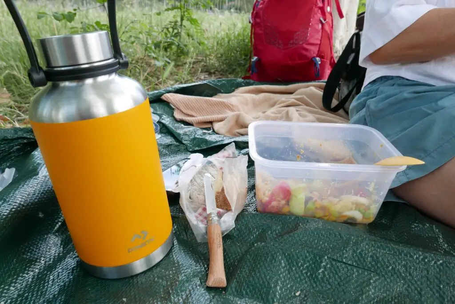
The segment joining the yellow plastic spoon seen at (399,161) and the stainless steel bottle cap seen at (75,49) has a length of 15.7 inches.
The segment joining the spot at pixel (143,174) and the beige towel seen at (253,107) has a length of 24.4 inches.
In this image, the depth of the yellow plastic spoon is roughly 18.4 inches.
